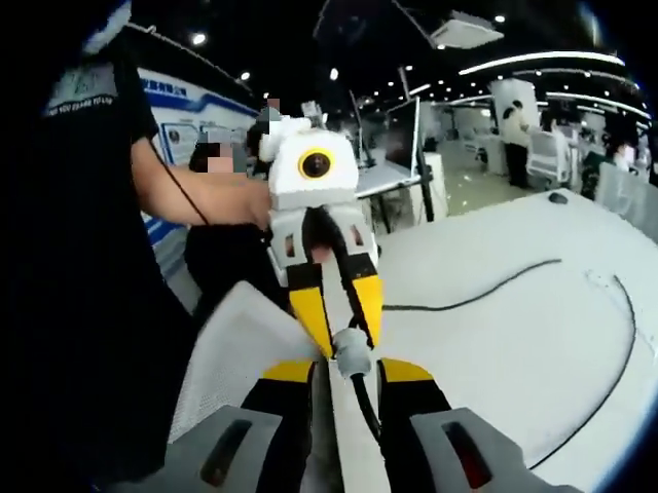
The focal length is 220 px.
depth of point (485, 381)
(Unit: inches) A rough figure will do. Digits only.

8

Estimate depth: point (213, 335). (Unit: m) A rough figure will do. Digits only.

0.26

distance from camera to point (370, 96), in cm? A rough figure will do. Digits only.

343

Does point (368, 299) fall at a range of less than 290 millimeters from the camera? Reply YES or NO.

YES

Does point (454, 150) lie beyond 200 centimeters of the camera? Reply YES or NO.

YES

